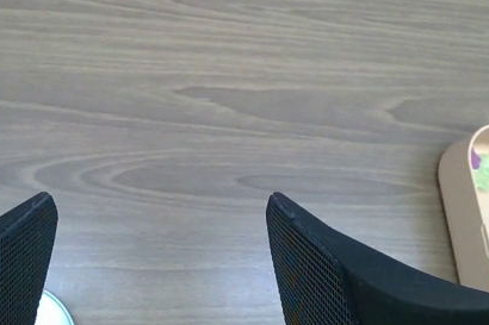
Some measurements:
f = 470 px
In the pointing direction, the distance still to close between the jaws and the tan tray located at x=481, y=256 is 6.9 centimetres.
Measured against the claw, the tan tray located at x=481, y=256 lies right.
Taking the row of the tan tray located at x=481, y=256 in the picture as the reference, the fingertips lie above it.
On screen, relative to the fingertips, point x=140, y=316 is lower.
